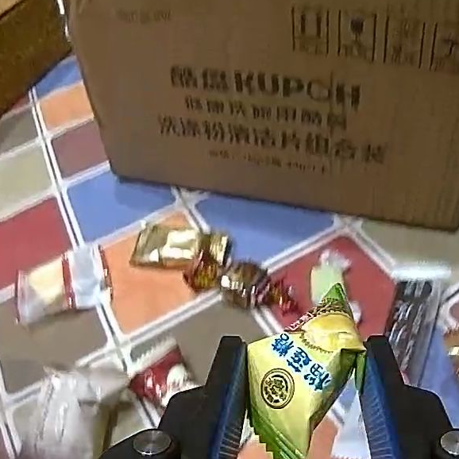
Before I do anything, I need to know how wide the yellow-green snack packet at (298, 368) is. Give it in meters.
About 0.024 meters.

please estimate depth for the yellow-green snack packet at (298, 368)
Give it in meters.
About 0.109 meters.

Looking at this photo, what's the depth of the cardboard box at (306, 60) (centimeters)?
About 22.4 centimeters.

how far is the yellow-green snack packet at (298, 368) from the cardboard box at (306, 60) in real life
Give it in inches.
About 6.3 inches.

